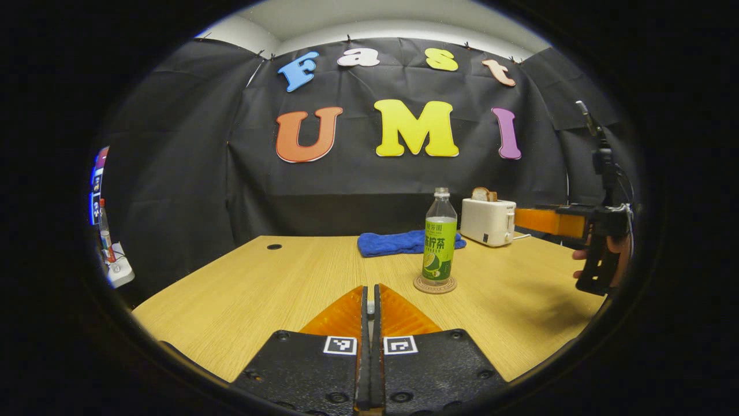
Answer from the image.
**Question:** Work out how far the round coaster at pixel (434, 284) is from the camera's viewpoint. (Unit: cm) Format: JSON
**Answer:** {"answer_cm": 29.9}

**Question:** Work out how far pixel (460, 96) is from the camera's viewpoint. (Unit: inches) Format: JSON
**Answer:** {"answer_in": 23.9}

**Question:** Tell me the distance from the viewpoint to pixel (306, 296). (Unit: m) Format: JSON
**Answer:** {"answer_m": 0.276}

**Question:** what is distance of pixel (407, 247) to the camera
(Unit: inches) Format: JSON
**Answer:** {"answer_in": 19.7}

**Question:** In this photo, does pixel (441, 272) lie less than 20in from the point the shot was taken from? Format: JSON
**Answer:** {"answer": true}

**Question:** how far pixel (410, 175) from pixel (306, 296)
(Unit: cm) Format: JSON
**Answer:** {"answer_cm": 56.7}

